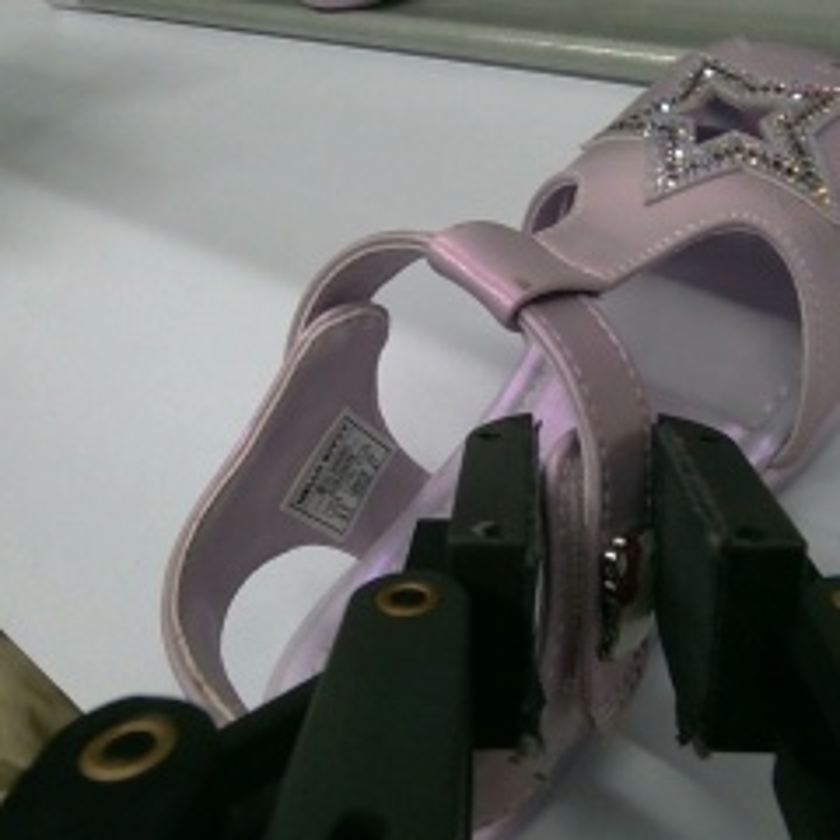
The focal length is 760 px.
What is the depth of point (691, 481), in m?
0.080
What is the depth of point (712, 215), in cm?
11.8
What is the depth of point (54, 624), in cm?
17.6
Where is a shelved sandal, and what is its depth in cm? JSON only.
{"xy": [694, 278], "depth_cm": 17.5}
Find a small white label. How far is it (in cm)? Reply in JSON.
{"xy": [344, 463], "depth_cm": 11.7}
